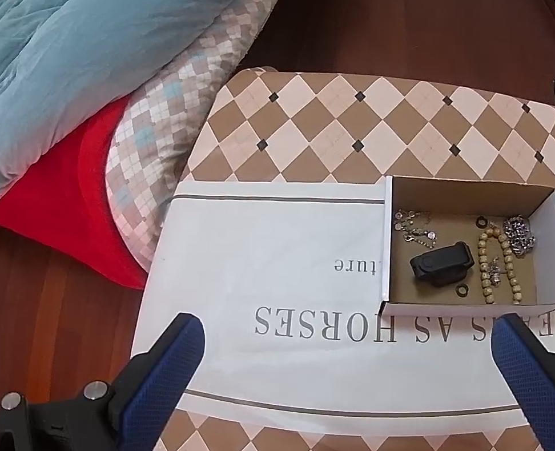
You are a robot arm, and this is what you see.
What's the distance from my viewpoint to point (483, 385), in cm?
It's 27.9 cm away.
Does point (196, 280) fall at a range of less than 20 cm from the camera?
No.
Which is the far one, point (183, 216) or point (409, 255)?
It would be point (183, 216).
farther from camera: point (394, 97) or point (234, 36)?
Point (234, 36) is further.
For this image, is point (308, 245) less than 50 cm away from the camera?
Yes.
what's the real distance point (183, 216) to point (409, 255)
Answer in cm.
roughly 27.2 cm
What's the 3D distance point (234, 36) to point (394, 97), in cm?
Estimated: 33.6 cm.
